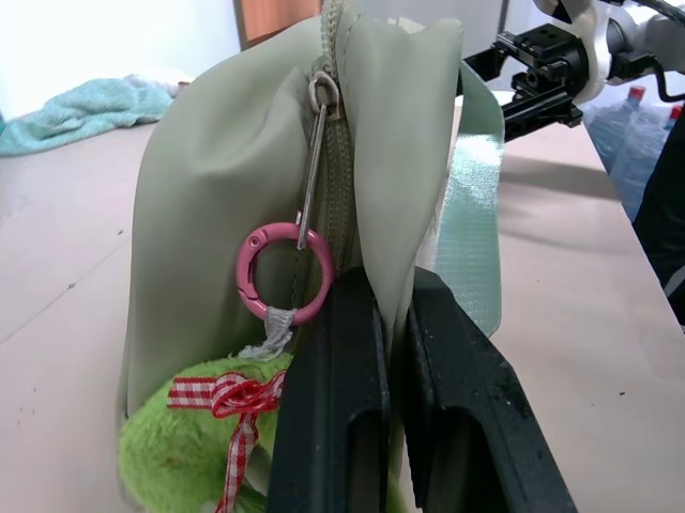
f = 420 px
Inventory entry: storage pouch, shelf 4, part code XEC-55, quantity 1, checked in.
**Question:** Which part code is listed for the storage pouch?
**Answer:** The listed part code is XEC-55.

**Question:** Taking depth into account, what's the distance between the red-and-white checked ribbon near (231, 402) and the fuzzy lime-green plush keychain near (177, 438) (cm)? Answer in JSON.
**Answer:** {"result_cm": 2.1}

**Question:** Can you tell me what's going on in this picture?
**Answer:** A dark gripper is pinching a pale green zippered bag with a fuzzy charm on a light tabletop, with another robot arm in the background.

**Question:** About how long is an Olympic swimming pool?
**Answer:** An Olympic swimming pool is 50 metres long.

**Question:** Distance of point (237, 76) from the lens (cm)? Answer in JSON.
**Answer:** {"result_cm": 10.8}

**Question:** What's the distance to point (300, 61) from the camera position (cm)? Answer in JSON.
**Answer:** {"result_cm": 10.5}

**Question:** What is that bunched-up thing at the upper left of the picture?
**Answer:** It is a turquoise cloth that looks like a towel.

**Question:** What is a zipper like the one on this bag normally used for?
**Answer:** It is used to open and close the bag.

